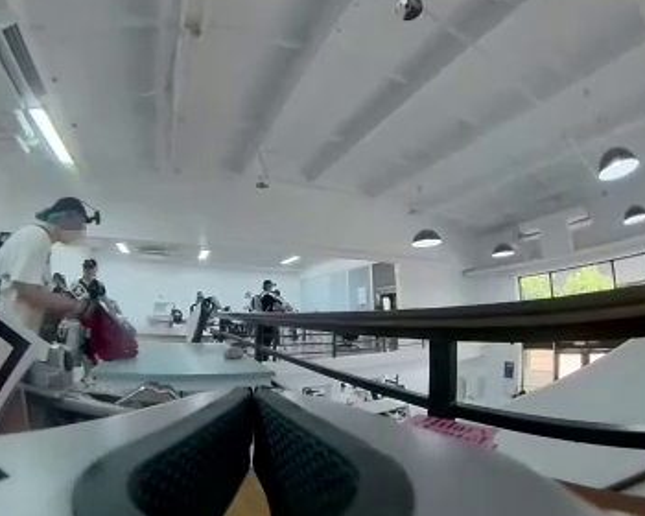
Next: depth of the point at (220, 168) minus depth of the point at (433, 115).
Approximately 2.5 feet.

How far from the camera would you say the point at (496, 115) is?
12.3 feet.

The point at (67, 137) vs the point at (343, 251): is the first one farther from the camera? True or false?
False

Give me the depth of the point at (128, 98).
Maybe 8.0 feet.

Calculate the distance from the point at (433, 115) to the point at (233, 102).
That's roughly 9.3 feet.

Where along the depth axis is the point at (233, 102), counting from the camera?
The camera is 10.0 feet from the point at (233, 102).

